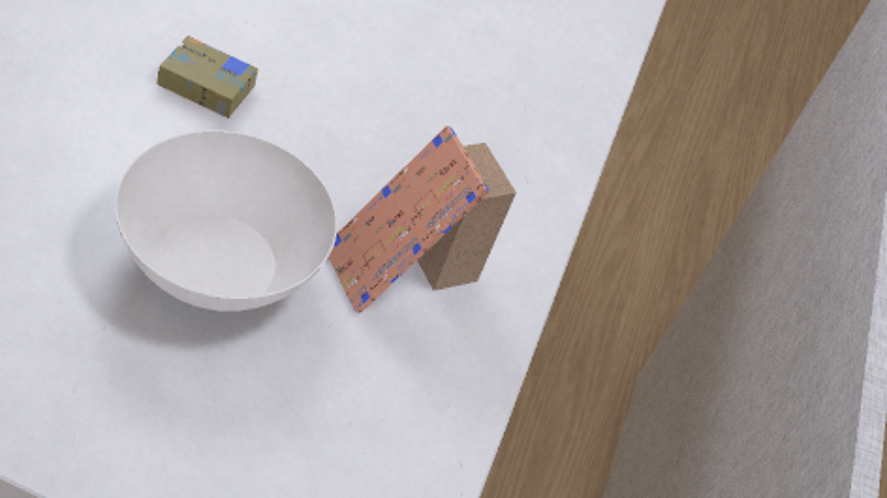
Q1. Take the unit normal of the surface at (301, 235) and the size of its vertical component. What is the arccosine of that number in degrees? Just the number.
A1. 54

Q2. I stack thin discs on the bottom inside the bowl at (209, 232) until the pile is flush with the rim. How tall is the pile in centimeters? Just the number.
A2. 6.5

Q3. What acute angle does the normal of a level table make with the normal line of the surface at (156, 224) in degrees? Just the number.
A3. 48

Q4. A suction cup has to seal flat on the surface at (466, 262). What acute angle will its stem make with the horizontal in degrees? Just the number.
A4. 0

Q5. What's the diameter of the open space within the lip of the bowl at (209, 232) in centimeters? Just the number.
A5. 17.9

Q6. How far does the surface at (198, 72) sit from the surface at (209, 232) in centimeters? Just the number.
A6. 18.3

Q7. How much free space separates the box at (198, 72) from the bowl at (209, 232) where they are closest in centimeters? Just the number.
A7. 9.6

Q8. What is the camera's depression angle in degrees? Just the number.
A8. 47

